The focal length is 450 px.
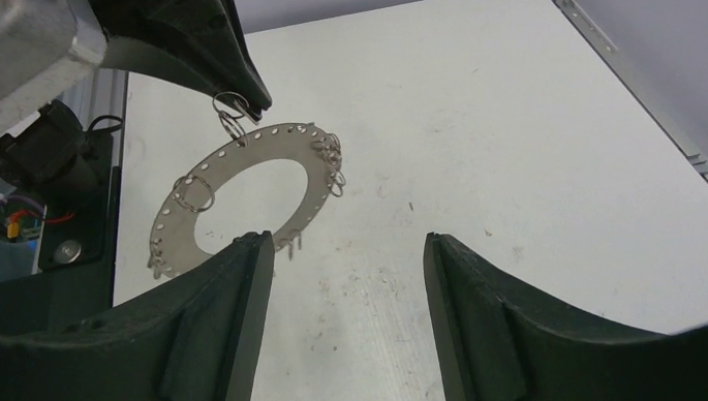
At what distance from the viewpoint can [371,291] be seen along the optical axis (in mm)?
479

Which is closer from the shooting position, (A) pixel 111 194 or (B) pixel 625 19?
(A) pixel 111 194

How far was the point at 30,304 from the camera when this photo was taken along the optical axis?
48.6 centimetres

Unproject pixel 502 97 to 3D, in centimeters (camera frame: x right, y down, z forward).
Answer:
(21.0, -14.5, 62.7)

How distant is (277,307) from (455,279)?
0.39 meters

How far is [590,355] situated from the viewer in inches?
1.90

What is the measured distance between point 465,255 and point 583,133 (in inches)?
21.81

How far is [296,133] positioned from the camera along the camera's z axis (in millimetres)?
259

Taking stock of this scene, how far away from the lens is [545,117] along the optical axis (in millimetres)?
604

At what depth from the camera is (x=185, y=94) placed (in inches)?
25.95

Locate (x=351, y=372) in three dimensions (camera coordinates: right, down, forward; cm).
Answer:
(-0.2, 16.5, 43.5)

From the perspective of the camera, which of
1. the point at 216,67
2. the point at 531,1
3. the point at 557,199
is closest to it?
the point at 216,67

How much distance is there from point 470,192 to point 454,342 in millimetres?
448

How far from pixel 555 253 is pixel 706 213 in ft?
0.63

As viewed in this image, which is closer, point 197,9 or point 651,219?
point 197,9

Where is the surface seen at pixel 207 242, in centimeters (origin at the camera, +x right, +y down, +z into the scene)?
(-16.9, 4.8, 52.1)

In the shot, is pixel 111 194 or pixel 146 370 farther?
pixel 111 194

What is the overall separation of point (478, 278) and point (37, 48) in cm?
10.3

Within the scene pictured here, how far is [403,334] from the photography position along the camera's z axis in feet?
1.49

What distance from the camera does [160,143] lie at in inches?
24.01

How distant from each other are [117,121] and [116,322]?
0.65 metres

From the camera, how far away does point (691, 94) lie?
57.7 cm

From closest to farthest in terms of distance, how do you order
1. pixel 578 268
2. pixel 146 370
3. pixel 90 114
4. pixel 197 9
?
pixel 146 370 → pixel 197 9 → pixel 578 268 → pixel 90 114
